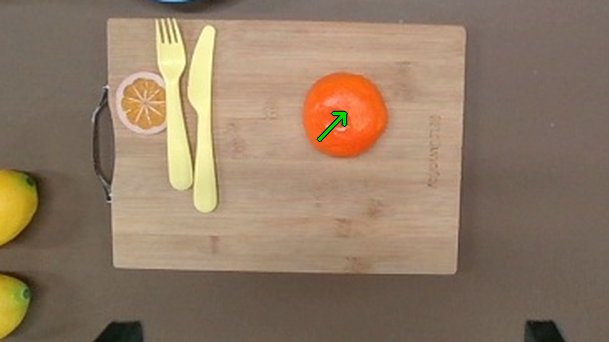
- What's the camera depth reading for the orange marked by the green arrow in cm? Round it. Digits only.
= 54
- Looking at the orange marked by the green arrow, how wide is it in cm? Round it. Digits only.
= 7
